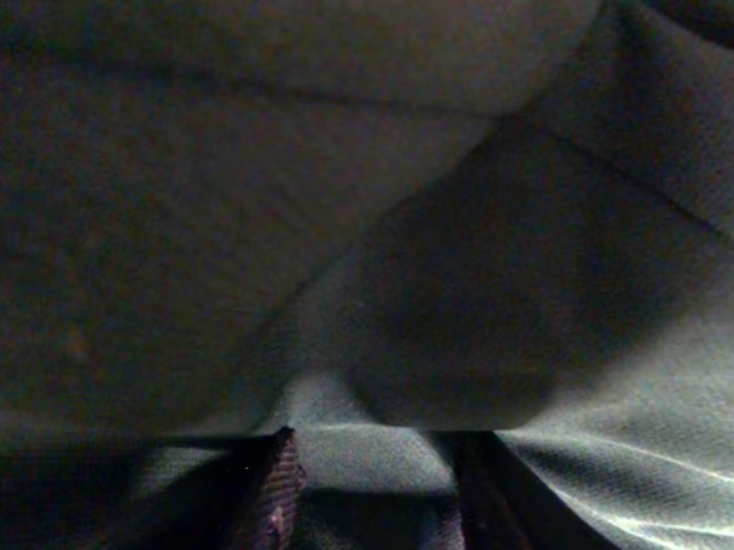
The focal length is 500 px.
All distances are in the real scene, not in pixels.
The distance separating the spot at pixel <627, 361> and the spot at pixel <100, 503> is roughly 4.4 inches.
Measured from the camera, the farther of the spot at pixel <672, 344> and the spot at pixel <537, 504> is the spot at pixel <672, 344>.
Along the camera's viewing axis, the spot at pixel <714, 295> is 3.7 inches out.
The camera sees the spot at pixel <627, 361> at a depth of 3.9 inches.
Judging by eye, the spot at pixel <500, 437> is 4.0 inches from the camera.
